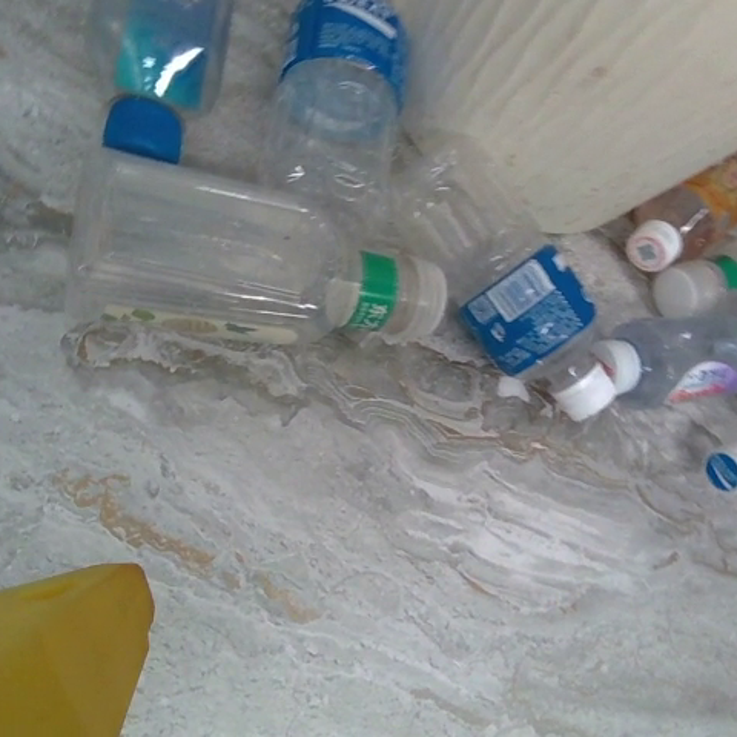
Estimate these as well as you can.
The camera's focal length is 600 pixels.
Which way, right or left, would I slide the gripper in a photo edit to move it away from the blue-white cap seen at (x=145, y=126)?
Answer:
right
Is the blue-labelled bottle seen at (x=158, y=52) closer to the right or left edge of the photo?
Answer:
left
